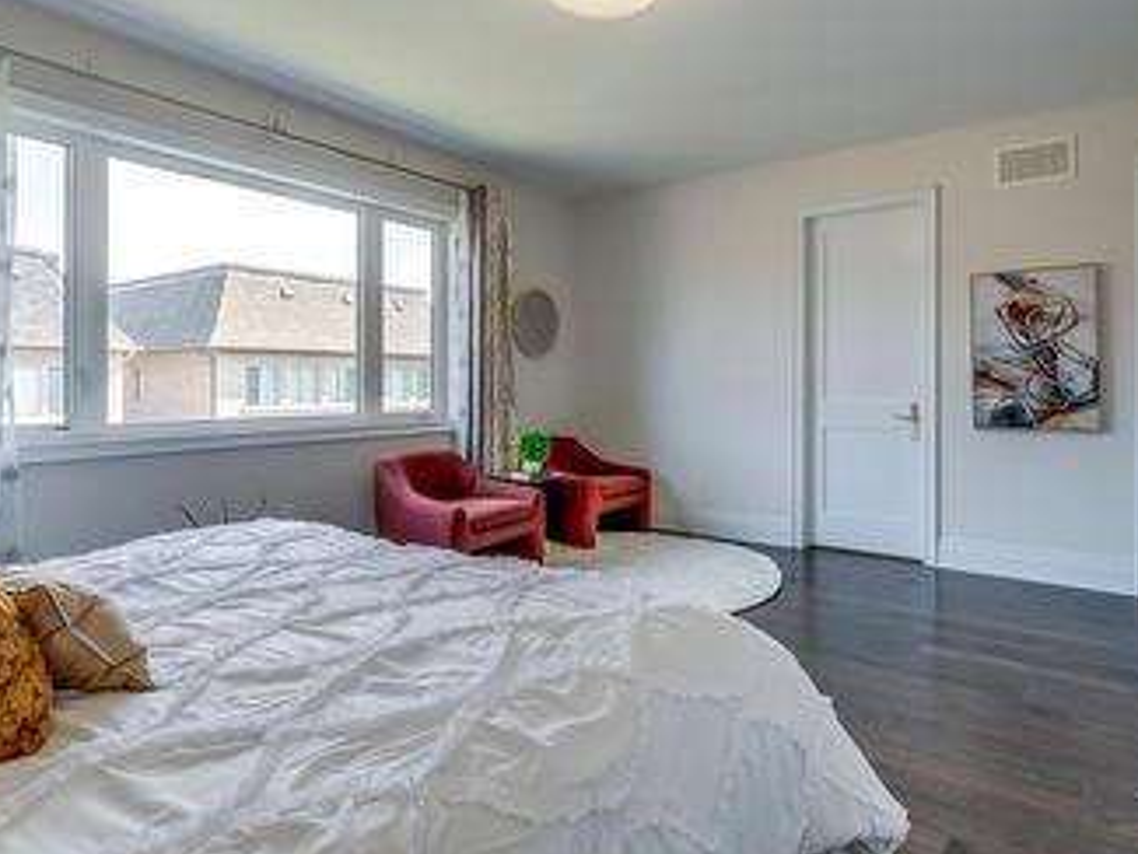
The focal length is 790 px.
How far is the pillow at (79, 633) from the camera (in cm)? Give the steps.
Edges: (8, 578), (151, 687)
Physical size ≈ 28.7 cm
Apparent size = sqrt((151 - 8)^2 + (687 - 578)^2) = 180 px
Distance = focal length * physical size / apparent size = 790 * 28.7 / 180 = 126.0 cm
